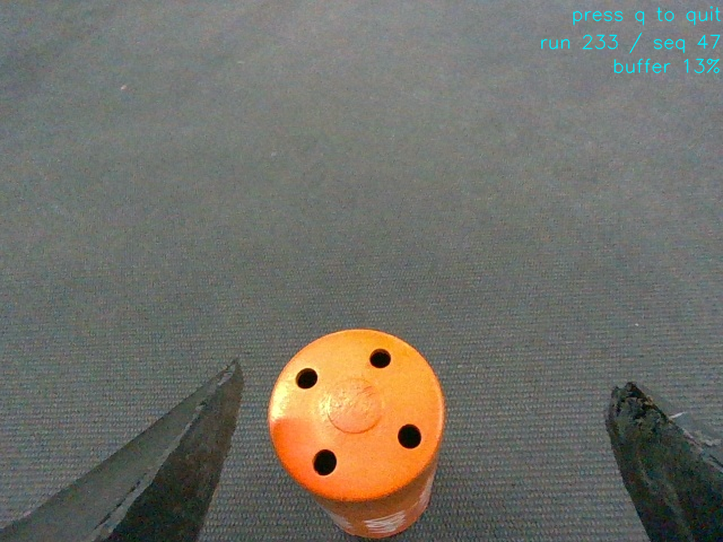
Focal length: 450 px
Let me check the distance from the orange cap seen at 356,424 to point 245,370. 0.118 m
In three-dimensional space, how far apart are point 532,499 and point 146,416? 0.168 m
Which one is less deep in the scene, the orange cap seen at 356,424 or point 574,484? the orange cap seen at 356,424
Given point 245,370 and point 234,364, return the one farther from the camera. point 245,370
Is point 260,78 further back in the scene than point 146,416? yes
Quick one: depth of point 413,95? 0.369 m
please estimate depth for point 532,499 0.172 m
